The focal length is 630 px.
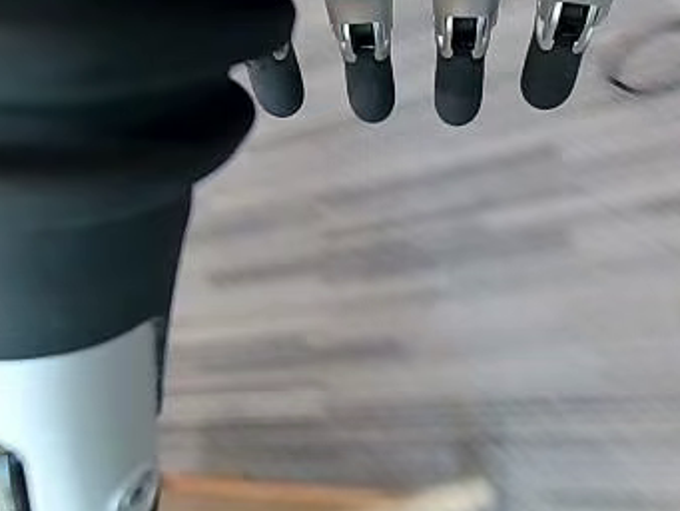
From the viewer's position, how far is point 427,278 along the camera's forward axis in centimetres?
71.1

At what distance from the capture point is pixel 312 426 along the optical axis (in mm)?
771

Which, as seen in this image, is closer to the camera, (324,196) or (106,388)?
(106,388)

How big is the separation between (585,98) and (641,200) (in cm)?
13.0

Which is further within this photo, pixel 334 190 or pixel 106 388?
pixel 334 190

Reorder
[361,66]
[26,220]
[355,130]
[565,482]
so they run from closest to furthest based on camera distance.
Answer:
1. [26,220]
2. [361,66]
3. [565,482]
4. [355,130]

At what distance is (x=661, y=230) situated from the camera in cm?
56.7

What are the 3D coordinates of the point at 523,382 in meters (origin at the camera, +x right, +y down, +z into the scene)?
(0.183, 0.127, 0.615)

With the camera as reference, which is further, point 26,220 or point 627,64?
point 627,64

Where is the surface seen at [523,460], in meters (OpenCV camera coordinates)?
(0.178, 0.199, 0.598)

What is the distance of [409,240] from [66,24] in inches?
27.49

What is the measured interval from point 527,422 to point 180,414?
0.53 metres

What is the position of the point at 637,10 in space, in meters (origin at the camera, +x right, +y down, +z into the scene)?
(0.307, -0.254, 0.630)

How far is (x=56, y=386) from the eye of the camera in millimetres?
66

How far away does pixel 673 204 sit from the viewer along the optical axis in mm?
567

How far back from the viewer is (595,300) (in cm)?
59.0

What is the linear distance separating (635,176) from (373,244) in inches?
12.24

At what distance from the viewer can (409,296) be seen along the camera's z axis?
722mm

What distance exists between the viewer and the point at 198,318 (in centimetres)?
94.4

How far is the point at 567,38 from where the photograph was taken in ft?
0.48

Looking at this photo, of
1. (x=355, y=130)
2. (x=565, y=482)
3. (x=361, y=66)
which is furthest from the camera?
(x=355, y=130)

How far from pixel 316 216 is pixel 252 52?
0.78 metres

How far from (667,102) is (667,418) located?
0.30m
